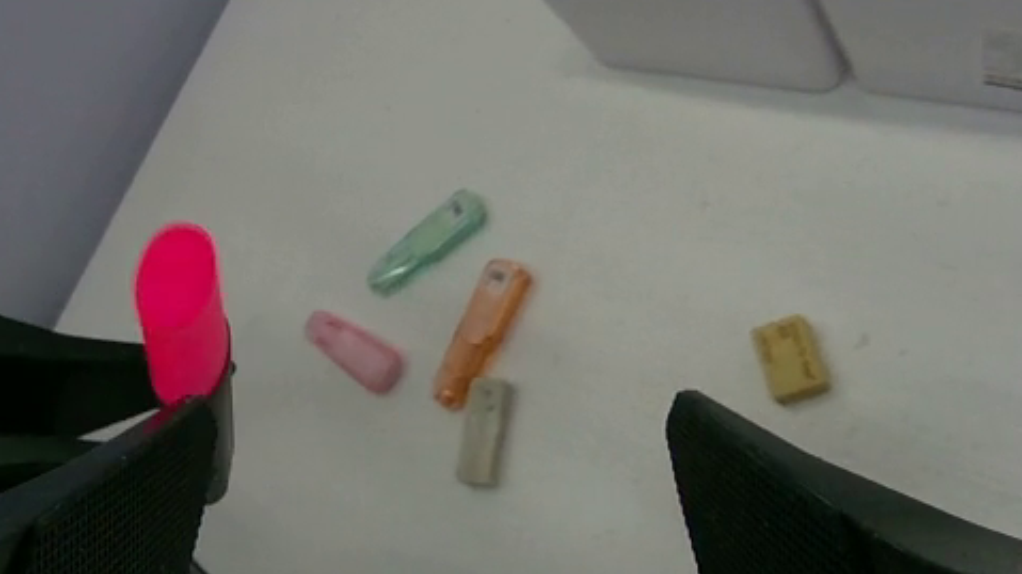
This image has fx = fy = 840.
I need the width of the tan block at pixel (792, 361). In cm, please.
2.4
